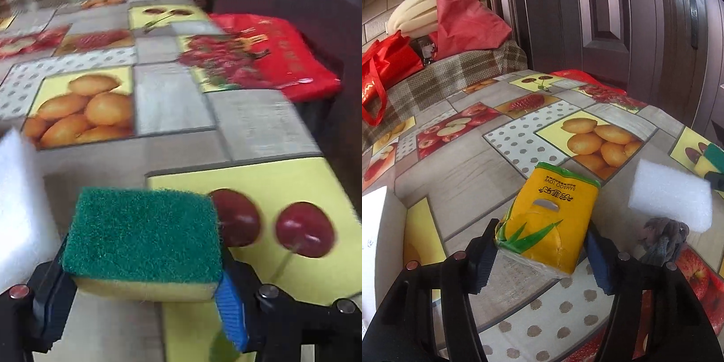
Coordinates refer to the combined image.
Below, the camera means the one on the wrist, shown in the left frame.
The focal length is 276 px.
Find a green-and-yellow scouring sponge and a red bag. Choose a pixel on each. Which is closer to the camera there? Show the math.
Green-and-yellow scouring sponge: pixel (143, 245), depth ≈ 9.8 cm
Red bag: pixel (276, 53), depth ≈ 50.0 cm
Depths: 9.8 < 50.0
Answer: green-and-yellow scouring sponge
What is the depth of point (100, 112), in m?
0.222
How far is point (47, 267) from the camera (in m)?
0.090
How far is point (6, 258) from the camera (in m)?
0.107
